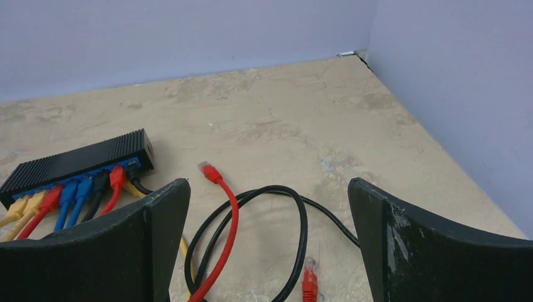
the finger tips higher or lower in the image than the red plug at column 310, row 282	Higher
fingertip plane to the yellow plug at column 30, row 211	1.9 inches
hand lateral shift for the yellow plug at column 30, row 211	Left 8.4 inches
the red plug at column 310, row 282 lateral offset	Right 1.3 inches
